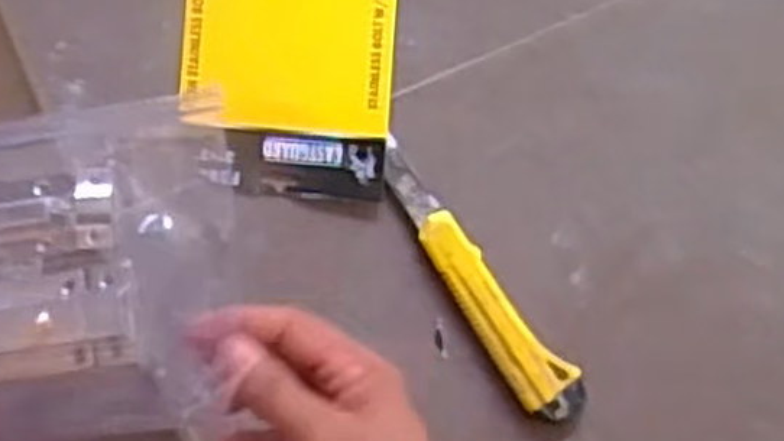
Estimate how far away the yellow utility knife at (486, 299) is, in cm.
66.8
